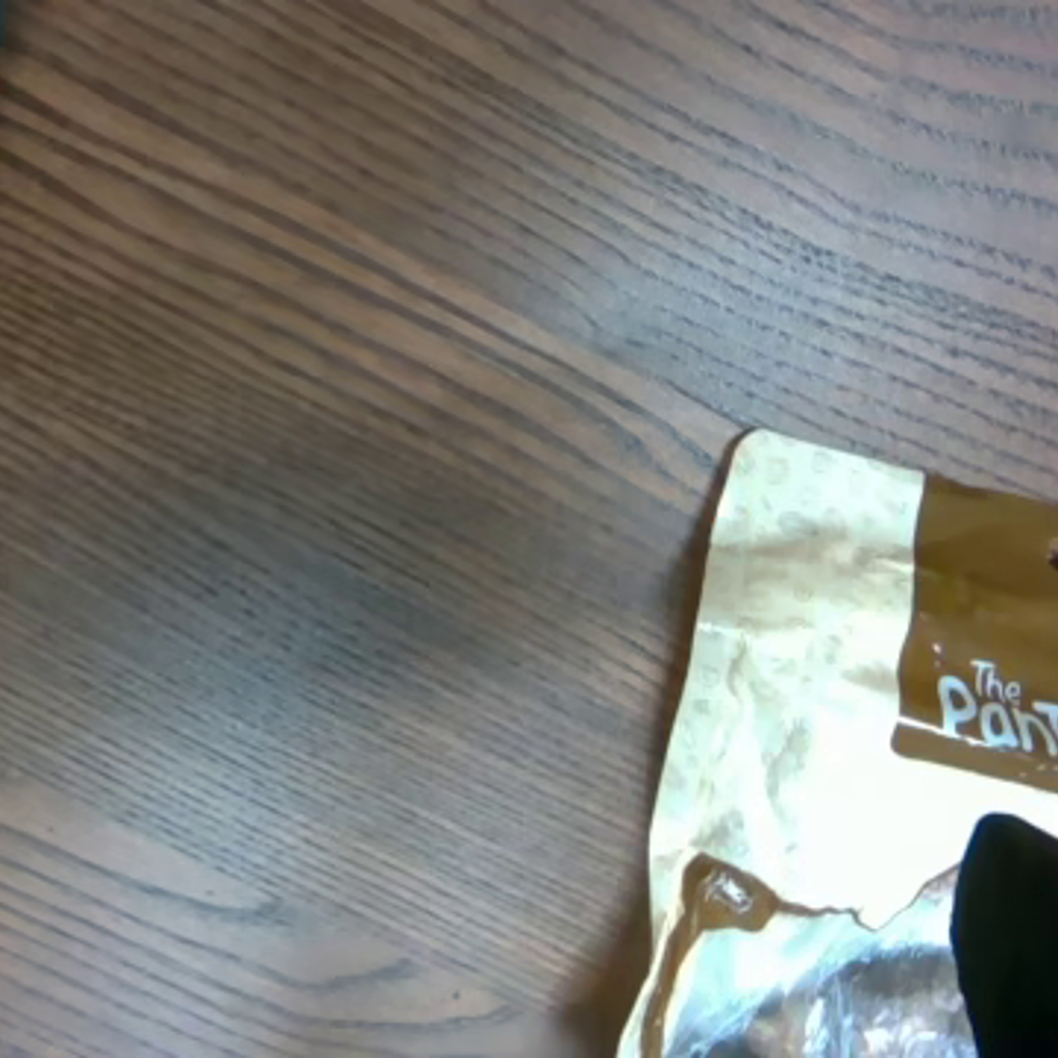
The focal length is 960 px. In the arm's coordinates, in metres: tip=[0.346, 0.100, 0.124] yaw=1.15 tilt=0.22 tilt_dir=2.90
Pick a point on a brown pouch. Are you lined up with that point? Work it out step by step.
Brown pouch: pixel (980, 650)
Where the gripper would land: (454, 540)
Error right in the picture: about 0.115 m
Error up in the picture: about -0.017 m
Picture right, in the arm's axes = (cos(yaw), sin(yaw)) = (cos(1.15), sin(1.15)) = (0.408, 0.913)
Picture up, in the arm's axes = (-sin(yaw), cos(yaw)) = (-0.913, 0.408)
Move = error right * picture right + error up * picture up = 0.115 * (0.408, 0.913) + (-0.017) * (-0.913, 0.408) = (0.062, 0.098) m
Goal = tip + move = (0.346, 0.100) + (0.062, 0.098) = (0.408, 0.198) m
Length of the move = sqrt(0.062^2 + 0.098^2) = 0.116 m
Lined up (within 0.02 m)? 0.116 >= 0.02, so no
